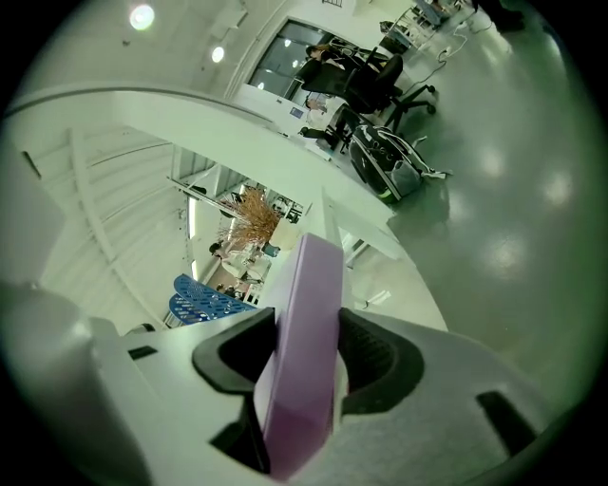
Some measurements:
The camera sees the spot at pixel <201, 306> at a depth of 0.323 m.
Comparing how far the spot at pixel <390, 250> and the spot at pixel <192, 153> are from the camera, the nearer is the spot at pixel <390, 250>.
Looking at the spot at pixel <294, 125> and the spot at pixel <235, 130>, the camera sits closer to the spot at pixel <235, 130>.
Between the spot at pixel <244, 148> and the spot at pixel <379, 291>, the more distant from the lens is the spot at pixel <379, 291>.
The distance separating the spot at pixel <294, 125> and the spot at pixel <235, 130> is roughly 5.269 m.
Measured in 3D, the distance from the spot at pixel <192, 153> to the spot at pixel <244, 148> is 0.910 m.
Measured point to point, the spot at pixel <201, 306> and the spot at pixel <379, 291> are 1.066 m apart.
